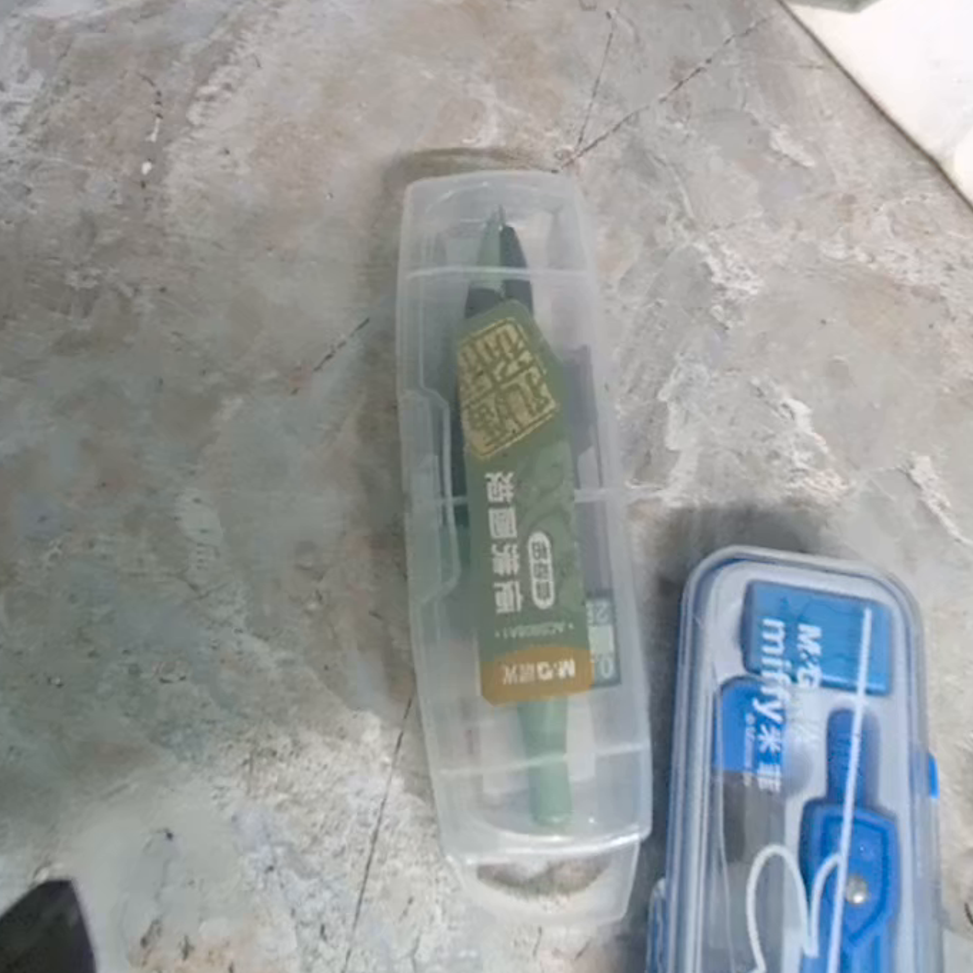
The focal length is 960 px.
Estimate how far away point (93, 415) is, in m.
0.18
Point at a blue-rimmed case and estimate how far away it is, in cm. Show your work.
Position in the image: (797, 963)
Opposite edges: (666, 873), (937, 873)
Span in the image = 937 − 666 = 271 px
True span ≈ 5.3 cm
Depth = focal length × true span ÷ span in the image = 960 × 5.3 ÷ 271 = 18.8 cm
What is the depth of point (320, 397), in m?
0.20
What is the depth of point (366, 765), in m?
0.18
